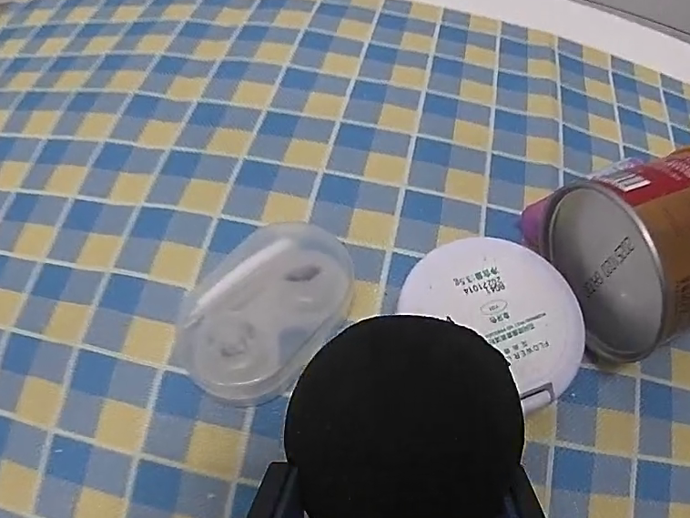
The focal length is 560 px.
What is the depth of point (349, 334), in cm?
11.8
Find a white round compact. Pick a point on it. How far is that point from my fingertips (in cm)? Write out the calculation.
Where the fingertips would meet: pixel (390, 483), depth ≈ 13.1 cm
White round compact: pixel (498, 289), depth ≈ 15.6 cm
Forward = object depth - fingertip depth = 15.6 - 13.1 = 2.5 cm
Right of the fingertips ≈ 3.1 cm
Down from the fingertips ≈ -4.9 cm
Distance = √(forward² + right² + down²) = √(2.5² + 3.1² + (-4.9)²) = 6.3 cm
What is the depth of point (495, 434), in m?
0.112
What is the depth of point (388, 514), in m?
0.112
